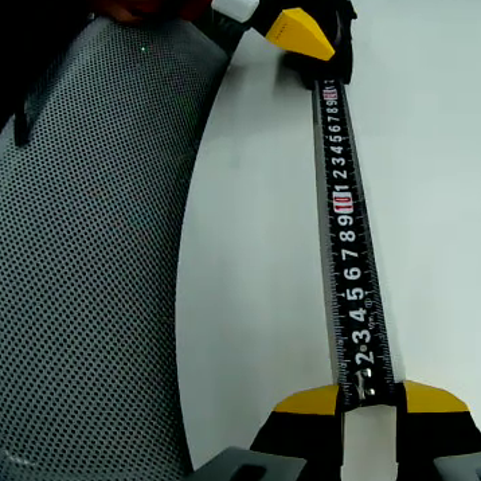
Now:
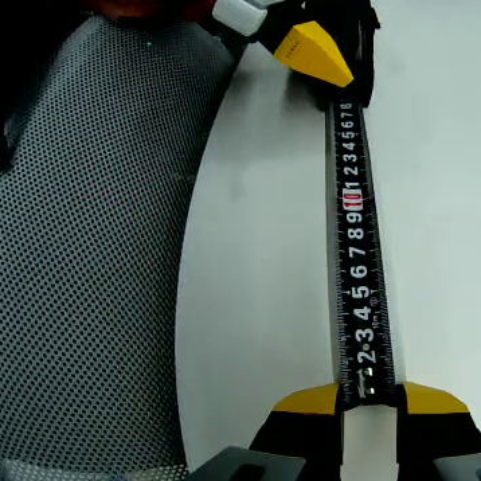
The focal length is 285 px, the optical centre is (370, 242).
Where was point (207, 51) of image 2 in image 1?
[202, 49]
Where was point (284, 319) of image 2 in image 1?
[280, 278]
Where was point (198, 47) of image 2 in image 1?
[194, 45]
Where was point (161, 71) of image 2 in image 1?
[159, 70]
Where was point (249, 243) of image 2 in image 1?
[246, 213]
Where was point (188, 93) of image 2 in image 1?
[185, 89]
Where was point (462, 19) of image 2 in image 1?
[440, 11]
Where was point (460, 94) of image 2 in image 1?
[438, 75]
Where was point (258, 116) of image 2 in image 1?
[251, 105]
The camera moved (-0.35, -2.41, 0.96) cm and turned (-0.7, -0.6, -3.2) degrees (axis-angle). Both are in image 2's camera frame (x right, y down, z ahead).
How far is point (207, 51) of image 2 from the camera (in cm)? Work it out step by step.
Same point in image 1: (202, 49)
Lens distortion: too large to triangulate
Estimated depth ≈ 20.6 cm
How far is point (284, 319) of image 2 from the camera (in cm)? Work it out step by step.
Same point in image 1: (280, 278)
Lens distortion: too large to triangulate
Estimated depth ≈ 13.5 cm
